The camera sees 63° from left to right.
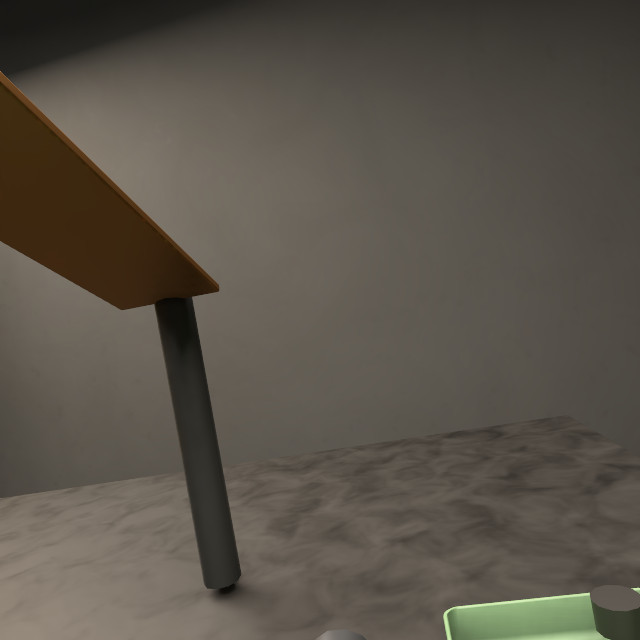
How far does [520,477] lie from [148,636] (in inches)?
17.98

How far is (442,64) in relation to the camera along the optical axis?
5.958 feet

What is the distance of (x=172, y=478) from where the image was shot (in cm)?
97.1

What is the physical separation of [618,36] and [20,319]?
7.806 ft

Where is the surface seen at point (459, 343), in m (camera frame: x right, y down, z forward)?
(0.487, 0.082, 1.825)

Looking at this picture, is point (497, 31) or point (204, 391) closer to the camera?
point (204, 391)

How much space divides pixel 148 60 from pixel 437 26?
1.060m

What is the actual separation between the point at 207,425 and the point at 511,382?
5.002ft

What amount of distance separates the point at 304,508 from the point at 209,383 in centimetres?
131.9

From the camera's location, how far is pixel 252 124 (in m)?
1.907

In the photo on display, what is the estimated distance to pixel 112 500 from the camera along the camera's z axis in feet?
2.930

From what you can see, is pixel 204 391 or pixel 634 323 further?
pixel 634 323

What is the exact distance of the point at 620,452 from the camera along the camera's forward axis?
68.2cm

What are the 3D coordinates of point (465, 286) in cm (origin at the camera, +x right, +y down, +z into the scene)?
(50.7, -11.7, 181.9)

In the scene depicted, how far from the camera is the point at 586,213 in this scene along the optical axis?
176.3cm

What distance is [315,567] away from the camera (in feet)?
1.684

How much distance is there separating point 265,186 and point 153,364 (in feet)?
2.579

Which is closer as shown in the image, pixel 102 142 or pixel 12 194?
pixel 12 194

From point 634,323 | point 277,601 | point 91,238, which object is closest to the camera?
point 91,238

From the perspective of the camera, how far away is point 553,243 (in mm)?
1778

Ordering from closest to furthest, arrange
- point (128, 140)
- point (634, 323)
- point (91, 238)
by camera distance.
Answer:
1. point (91, 238)
2. point (634, 323)
3. point (128, 140)

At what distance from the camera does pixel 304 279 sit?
1.892m

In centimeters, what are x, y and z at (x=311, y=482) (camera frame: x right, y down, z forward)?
(-1.3, 24.6, 79.2)
